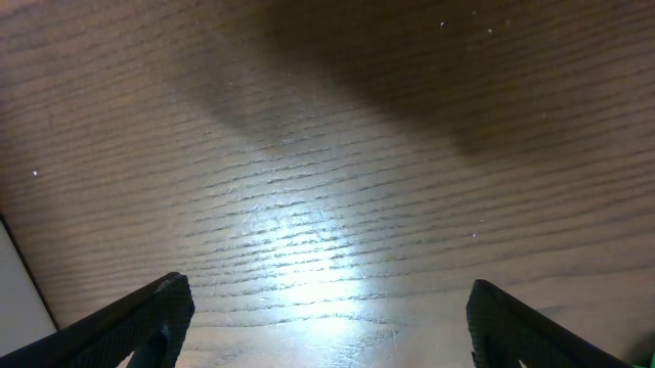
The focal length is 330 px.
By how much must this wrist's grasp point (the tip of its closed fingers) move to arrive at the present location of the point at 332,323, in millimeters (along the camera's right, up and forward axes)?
(4, -37, 75)

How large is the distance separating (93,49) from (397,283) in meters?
0.168

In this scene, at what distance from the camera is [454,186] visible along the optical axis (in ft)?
0.467

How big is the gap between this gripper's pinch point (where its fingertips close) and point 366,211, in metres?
0.061

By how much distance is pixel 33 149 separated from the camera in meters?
0.150

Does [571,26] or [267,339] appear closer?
[571,26]

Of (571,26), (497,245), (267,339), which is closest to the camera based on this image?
(571,26)

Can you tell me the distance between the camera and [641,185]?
5.39 inches

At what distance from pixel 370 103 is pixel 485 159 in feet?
0.175

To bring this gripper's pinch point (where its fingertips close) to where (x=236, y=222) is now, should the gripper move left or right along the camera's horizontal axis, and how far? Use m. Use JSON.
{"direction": "left", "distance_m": 0.041}

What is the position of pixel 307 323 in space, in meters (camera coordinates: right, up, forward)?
(-0.009, -0.073, 0.170)

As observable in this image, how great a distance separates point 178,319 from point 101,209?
0.099 metres

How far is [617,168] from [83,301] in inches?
10.32

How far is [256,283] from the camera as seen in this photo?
0.165 metres

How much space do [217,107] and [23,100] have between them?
3.42 inches

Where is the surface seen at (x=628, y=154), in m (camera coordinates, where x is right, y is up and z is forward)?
(0.123, 0.011, 0.133)

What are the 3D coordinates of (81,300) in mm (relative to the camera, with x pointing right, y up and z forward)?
(-130, -63, 176)

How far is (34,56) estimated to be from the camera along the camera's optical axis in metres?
0.137

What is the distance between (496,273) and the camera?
0.154 meters

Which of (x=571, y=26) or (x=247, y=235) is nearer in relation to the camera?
(x=571, y=26)

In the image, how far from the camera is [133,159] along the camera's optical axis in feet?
0.488

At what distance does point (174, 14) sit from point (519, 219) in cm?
16.7

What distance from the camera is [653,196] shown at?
0.452ft

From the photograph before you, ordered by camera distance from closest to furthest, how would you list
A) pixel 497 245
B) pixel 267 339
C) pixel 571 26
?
pixel 571 26 → pixel 497 245 → pixel 267 339

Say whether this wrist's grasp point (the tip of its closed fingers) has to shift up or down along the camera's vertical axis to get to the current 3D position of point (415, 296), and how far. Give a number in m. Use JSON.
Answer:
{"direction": "down", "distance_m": 0.021}

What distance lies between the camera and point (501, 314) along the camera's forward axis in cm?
7.7
